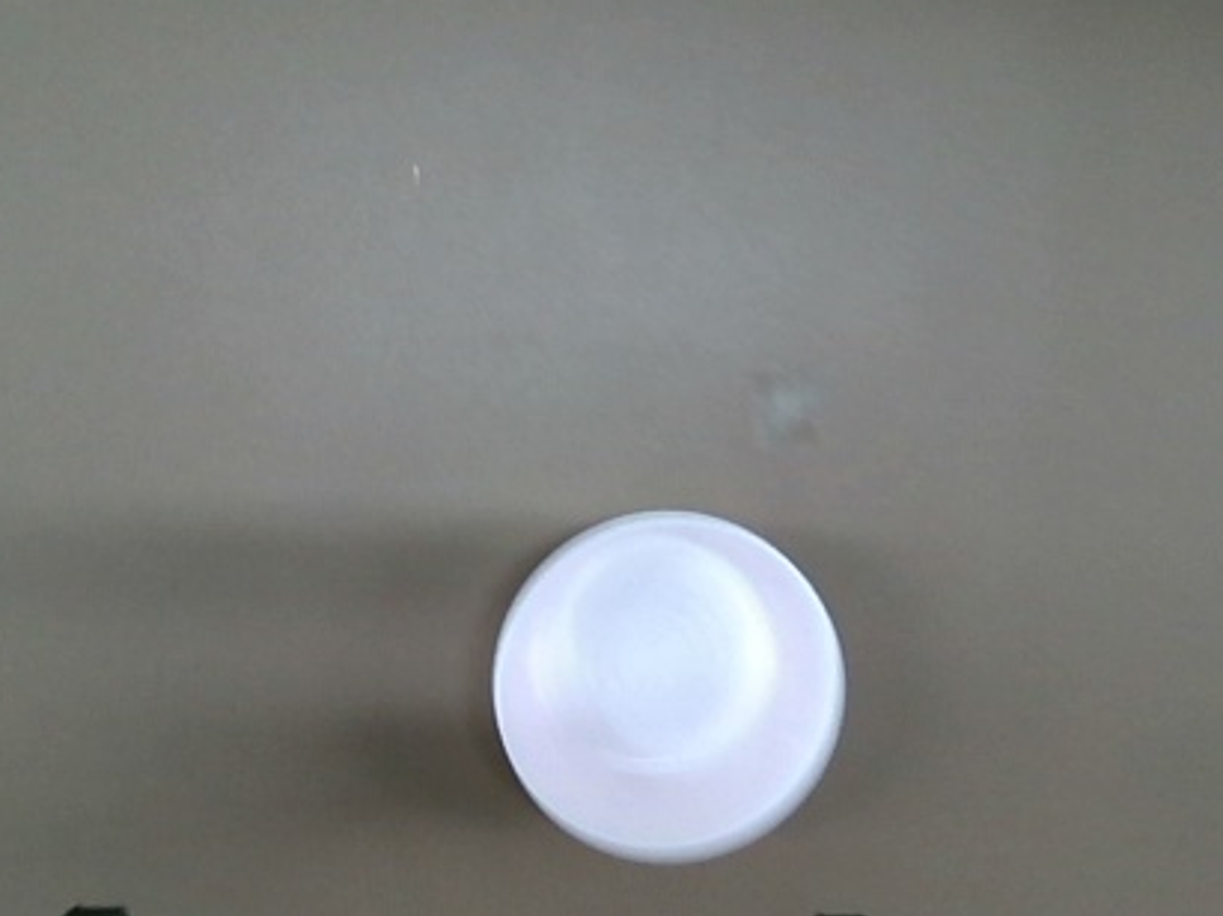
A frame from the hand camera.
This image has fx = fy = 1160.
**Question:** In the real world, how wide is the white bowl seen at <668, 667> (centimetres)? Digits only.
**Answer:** 12.5

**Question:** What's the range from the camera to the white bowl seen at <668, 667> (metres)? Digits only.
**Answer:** 0.432

